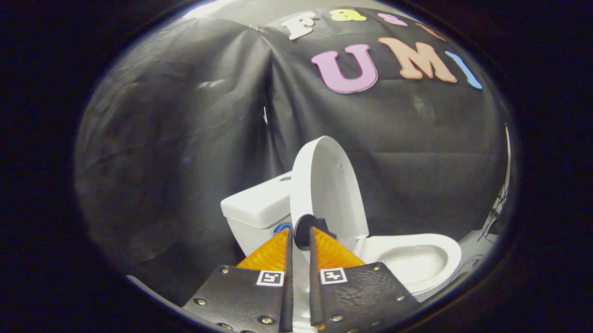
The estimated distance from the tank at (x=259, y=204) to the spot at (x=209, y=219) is 37.2 cm.
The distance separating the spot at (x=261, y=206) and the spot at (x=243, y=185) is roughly 37.5 cm.
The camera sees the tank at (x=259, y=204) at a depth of 20.3 cm.
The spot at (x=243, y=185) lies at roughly 53.5 cm from the camera.
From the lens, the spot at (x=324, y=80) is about 63.8 cm away.
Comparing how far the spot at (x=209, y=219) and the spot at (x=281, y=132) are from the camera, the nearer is the spot at (x=209, y=219).
